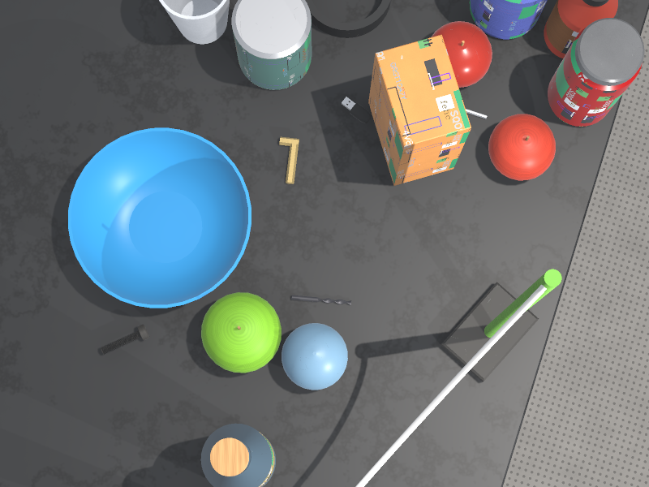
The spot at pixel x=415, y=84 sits 1.20 metres from the camera.
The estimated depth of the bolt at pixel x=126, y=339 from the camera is 1.31 metres.
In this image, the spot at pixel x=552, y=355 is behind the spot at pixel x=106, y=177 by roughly 0.95 metres.
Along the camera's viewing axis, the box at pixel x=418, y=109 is 1.20 metres out.
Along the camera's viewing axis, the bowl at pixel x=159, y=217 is 1.34 metres out.
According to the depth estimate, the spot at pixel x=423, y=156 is 1.25 metres from the camera.
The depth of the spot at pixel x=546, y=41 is 1.37 metres.
